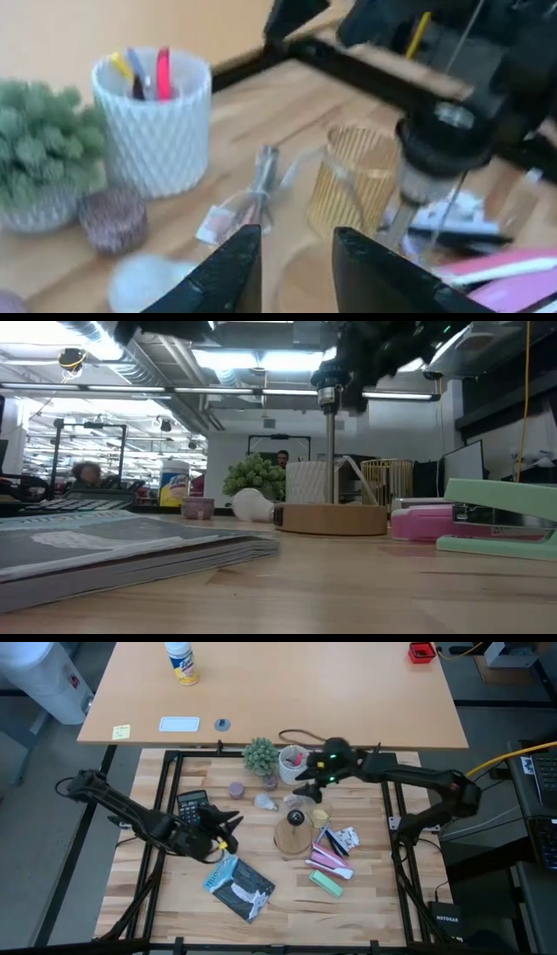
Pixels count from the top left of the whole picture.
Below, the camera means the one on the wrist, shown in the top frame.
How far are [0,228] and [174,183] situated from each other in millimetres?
175

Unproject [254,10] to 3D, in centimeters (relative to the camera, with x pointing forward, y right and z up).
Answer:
(99.5, -5.6, 33.3)

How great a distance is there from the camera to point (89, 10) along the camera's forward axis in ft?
2.795

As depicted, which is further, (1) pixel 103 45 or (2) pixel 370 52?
(2) pixel 370 52

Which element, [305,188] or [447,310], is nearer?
[447,310]

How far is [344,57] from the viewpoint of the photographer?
2.659 feet

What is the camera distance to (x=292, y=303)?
36.6cm

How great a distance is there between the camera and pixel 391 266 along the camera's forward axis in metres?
0.078

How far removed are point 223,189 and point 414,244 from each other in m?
0.218

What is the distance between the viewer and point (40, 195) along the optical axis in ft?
1.163

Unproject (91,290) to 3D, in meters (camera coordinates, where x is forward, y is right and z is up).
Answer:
(0.362, -0.165, -0.119)

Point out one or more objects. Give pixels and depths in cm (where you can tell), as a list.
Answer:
- wire cup [358, 179]
- pen cup [152, 120]: 40.0 cm

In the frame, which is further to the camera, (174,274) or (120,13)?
(120,13)

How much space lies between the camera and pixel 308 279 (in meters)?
0.388

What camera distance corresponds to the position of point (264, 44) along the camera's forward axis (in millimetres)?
848

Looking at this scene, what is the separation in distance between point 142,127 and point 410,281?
370mm

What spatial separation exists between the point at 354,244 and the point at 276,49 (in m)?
0.745

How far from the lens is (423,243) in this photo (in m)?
0.473
